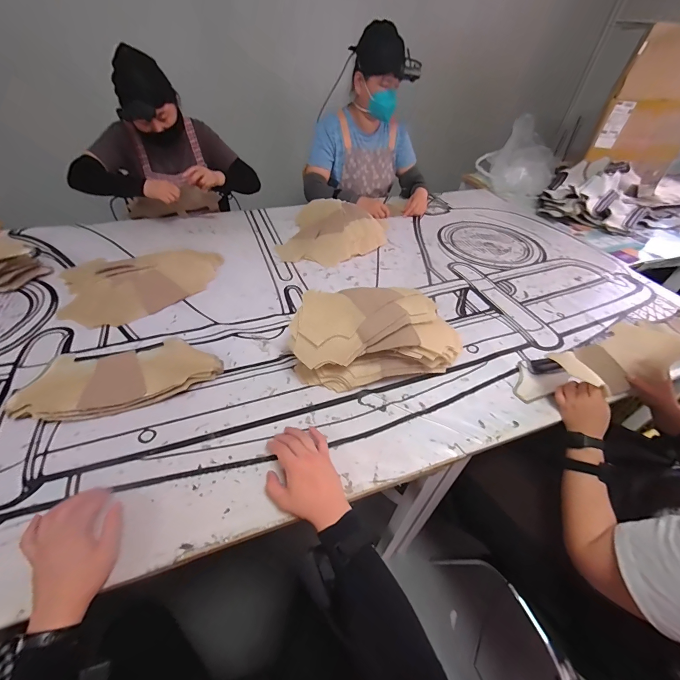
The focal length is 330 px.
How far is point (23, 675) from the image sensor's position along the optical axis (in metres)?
0.36

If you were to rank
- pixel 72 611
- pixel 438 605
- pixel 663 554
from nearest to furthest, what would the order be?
pixel 72 611 < pixel 663 554 < pixel 438 605

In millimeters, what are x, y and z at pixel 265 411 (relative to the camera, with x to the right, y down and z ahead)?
(-150, 144, 657)

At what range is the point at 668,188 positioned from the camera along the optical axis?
5.134 feet

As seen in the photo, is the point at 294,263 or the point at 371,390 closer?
the point at 371,390

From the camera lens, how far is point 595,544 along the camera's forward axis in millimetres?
539

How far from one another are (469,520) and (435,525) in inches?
14.71

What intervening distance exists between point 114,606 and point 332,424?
39.6 centimetres

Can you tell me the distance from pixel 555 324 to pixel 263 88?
1.25 m

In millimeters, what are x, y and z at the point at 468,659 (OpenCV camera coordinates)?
(361, 900, 922)

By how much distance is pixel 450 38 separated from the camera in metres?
1.40

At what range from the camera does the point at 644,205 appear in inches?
53.49

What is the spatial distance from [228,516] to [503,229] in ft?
4.29

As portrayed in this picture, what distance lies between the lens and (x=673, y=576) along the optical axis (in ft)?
1.45

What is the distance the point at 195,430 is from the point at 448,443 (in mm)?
477

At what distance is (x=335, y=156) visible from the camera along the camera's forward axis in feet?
4.51

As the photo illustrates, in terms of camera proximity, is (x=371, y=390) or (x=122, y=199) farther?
(x=122, y=199)

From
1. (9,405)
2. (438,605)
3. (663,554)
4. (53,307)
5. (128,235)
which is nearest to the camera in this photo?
(663,554)

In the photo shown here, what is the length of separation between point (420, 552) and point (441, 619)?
0.18 meters

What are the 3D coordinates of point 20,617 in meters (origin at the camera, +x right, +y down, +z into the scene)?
(-0.411, 0.356, 0.421)

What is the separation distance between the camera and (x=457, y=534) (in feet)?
3.64

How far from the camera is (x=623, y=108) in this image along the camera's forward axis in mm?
1321

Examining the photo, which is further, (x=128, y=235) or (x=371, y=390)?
(x=128, y=235)
